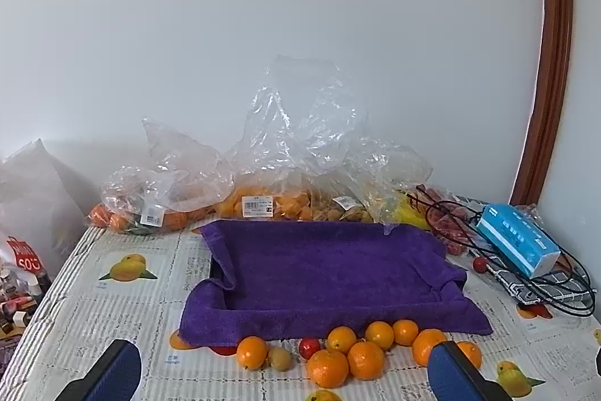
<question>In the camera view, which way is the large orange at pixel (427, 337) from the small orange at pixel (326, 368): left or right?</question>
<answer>right</answer>
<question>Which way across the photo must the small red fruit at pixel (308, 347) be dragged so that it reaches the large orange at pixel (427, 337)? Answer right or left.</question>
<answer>right</answer>
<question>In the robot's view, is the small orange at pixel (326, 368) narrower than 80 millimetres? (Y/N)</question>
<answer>Y</answer>
